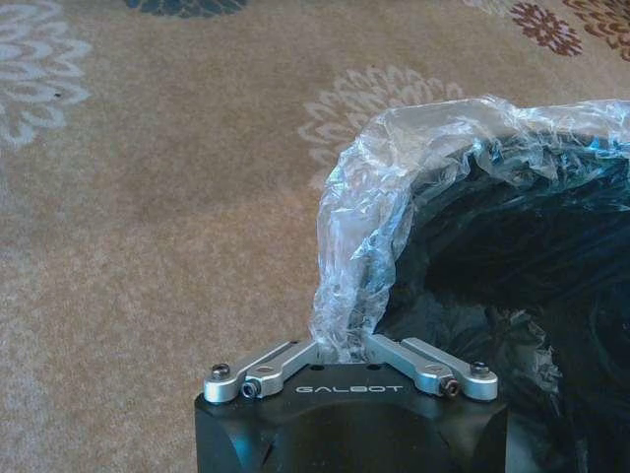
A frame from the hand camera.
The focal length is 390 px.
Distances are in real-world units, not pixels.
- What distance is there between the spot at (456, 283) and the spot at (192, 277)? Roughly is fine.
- approximately 0.31 m
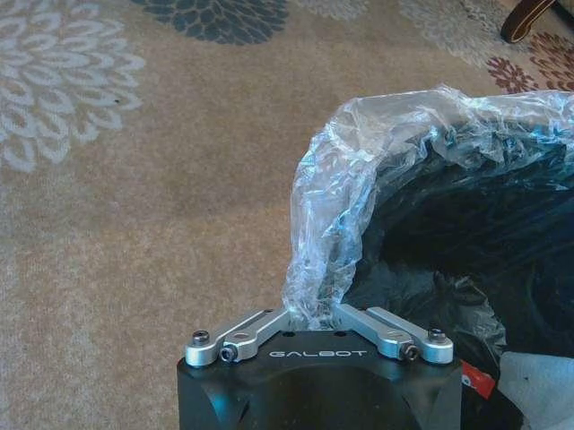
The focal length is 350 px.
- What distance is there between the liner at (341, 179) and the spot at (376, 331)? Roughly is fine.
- approximately 0.06 m
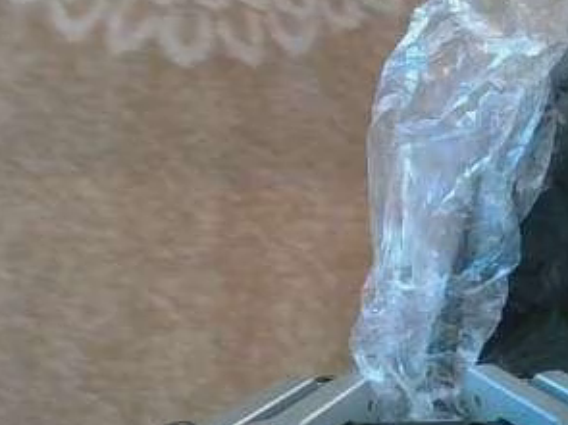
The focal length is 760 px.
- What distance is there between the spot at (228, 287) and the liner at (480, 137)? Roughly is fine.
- approximately 0.36 m
